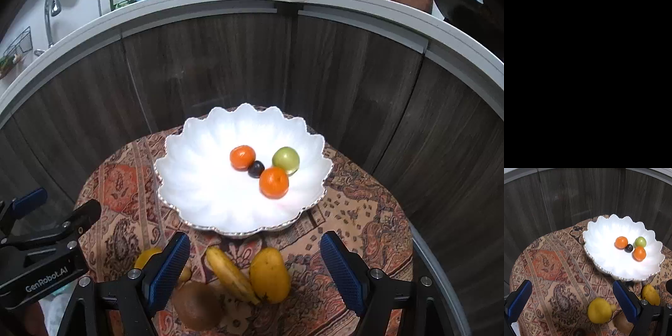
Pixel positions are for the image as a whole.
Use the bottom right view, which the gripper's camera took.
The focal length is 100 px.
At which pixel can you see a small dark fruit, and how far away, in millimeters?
[579, 333], 174 millimeters

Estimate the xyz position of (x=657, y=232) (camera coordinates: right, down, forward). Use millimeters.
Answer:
(372, -98, 445)

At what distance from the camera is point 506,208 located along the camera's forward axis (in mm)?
266

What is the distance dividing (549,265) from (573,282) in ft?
0.333

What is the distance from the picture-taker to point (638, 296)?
0.253 metres

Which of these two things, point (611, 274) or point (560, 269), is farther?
point (560, 269)

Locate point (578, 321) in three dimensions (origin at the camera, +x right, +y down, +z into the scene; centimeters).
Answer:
(-1.6, 16.9, 20.8)

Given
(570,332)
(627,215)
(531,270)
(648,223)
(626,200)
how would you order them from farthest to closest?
(627,215) → (626,200) → (648,223) → (531,270) → (570,332)

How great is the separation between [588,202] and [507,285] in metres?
0.715

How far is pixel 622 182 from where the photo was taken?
477mm

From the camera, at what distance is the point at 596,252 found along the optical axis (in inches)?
12.90

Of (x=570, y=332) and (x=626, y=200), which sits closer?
(x=570, y=332)

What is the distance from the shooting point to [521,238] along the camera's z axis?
0.387 metres

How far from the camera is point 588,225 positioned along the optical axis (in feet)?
1.141

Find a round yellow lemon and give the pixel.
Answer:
(599, 310)

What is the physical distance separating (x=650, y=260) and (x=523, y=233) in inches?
20.41

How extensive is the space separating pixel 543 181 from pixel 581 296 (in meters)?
0.410

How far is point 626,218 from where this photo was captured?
39.5 centimetres

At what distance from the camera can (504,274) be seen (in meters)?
0.442

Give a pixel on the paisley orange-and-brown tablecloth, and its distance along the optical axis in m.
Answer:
(547, 265), 0.312 m
